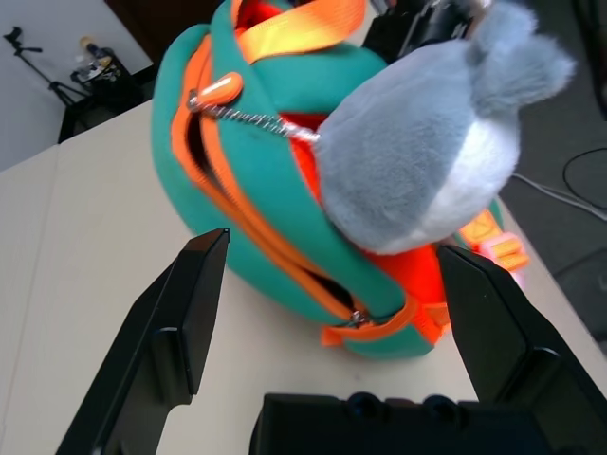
* **closer: the spot at pixel (280,178) or the spot at pixel (194,34):** The spot at pixel (280,178).
* **closer: the spot at pixel (280,141) or the spot at pixel (367,277):** The spot at pixel (280,141).
* **the orange zipper located at (242,214) distance from lens:** 17.0 cm.
* **distance camera to the spot at pixel (322,253):** 16.9 cm.
